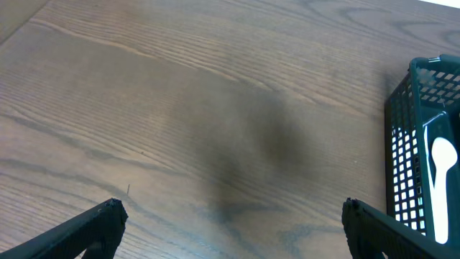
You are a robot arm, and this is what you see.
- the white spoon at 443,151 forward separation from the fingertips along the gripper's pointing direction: 22.9 centimeters
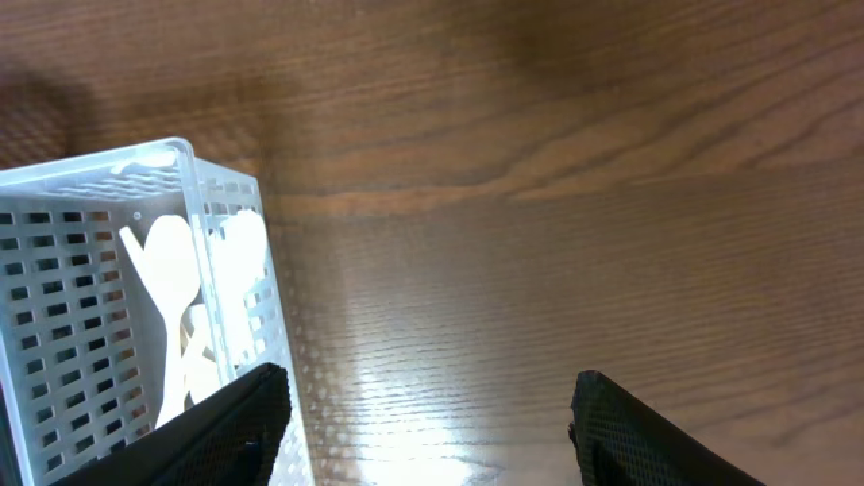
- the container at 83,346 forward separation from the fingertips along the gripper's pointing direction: 13.8 centimeters
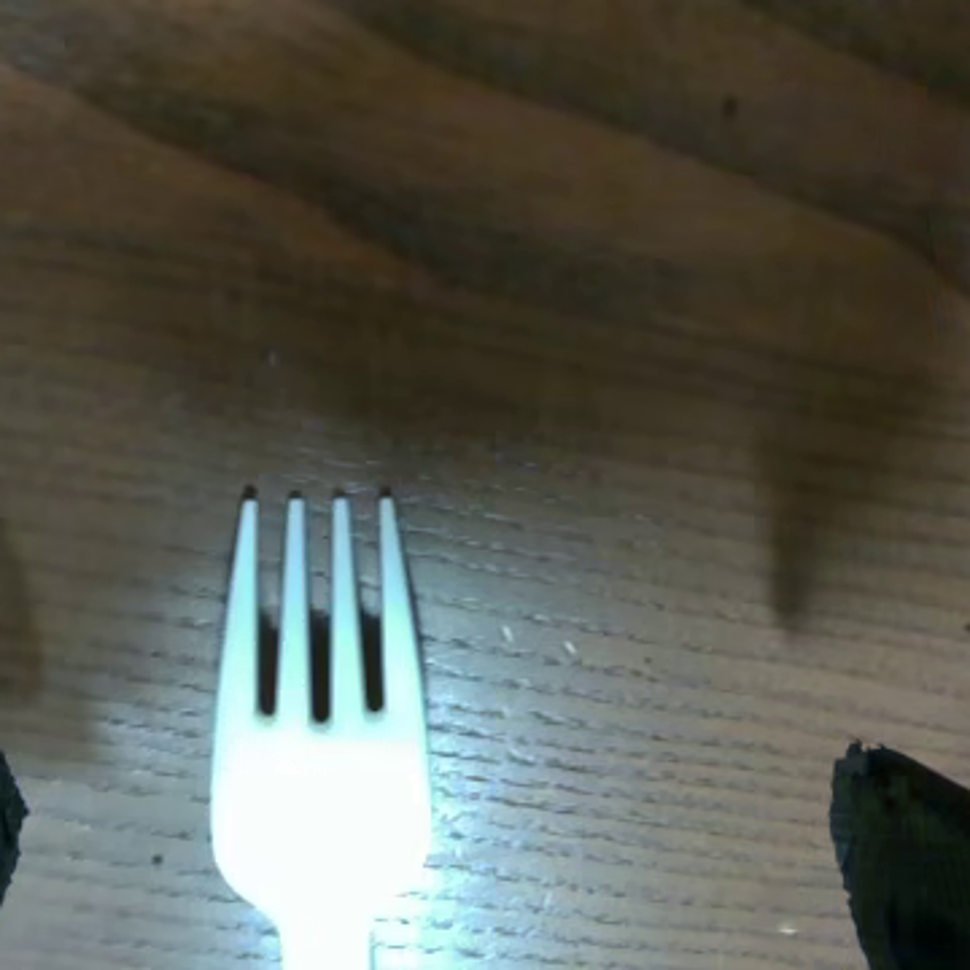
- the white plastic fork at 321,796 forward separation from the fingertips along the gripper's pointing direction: 0.6 centimeters
